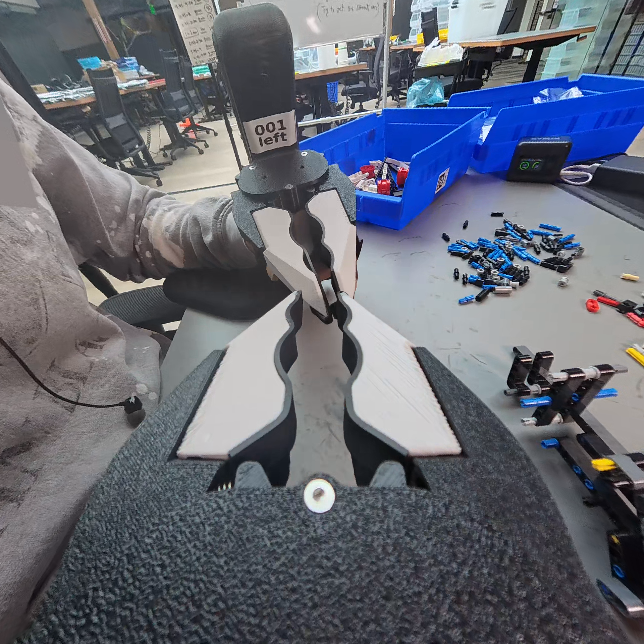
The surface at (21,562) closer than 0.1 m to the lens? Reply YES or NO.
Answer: NO.
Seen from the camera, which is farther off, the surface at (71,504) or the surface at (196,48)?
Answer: surface at (196,48)
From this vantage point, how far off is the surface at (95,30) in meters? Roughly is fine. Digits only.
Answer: 4.0
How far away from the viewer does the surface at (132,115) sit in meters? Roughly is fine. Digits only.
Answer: 3.9
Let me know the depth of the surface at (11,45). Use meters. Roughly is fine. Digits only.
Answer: 3.2
